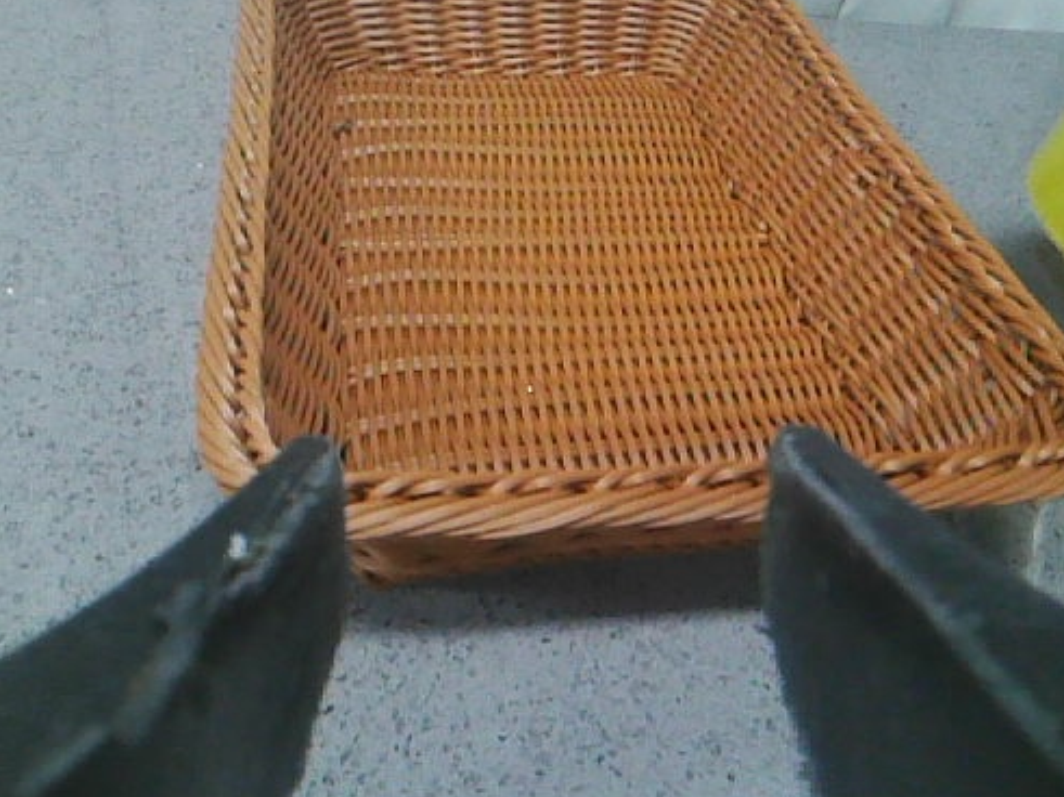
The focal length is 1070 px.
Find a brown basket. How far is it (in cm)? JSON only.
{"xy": [575, 211], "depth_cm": 43.3}
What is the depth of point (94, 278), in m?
0.378
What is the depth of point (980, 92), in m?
0.610
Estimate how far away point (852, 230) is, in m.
0.394
